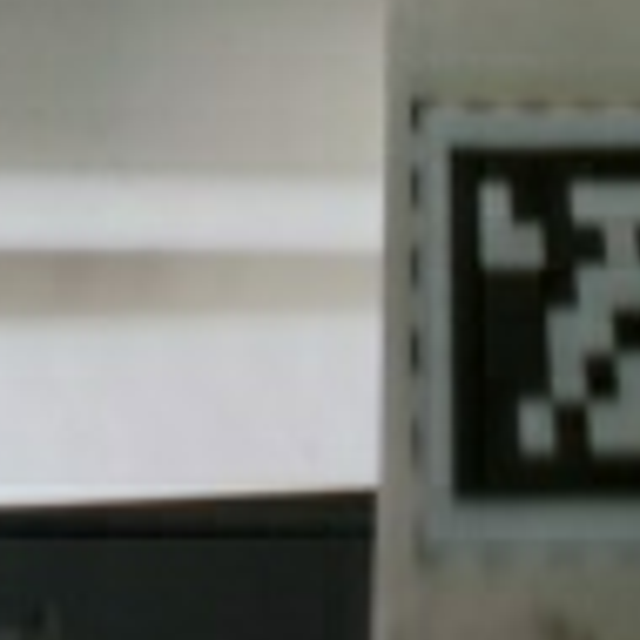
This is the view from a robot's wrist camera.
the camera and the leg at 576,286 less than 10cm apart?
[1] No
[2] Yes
[2]
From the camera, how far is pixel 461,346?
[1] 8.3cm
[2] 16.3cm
[1]
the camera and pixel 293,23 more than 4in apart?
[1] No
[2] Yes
[2]
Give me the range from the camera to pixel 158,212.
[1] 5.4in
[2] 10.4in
[1]
